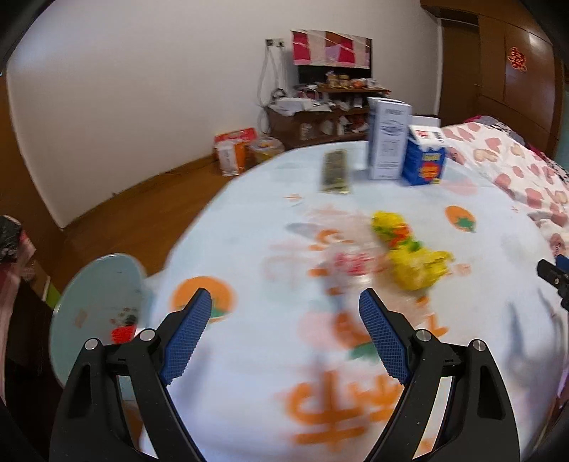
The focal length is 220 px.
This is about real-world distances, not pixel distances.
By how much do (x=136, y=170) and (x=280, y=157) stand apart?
71.45 inches

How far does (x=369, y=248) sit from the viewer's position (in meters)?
0.23

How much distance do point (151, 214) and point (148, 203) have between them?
0.20 m

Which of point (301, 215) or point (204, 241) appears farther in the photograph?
point (301, 215)

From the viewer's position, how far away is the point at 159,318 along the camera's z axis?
0.18m

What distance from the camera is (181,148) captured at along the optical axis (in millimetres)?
1673

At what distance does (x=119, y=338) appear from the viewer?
0.26m

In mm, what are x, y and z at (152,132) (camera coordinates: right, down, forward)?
(-1105, -846, 1449)

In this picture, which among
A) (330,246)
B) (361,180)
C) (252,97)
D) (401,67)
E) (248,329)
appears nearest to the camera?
(248,329)

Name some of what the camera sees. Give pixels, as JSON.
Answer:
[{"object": "light blue bin", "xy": [96, 306]}]

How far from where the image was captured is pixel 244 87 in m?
1.57

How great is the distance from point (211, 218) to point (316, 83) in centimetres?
194.6

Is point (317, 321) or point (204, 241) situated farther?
point (204, 241)

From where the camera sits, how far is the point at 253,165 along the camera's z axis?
1.66 m

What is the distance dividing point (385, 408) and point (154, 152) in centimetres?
206.4

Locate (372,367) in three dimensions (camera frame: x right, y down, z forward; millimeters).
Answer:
(67, 103, 136)

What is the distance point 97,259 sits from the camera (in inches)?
9.96

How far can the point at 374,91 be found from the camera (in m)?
1.64
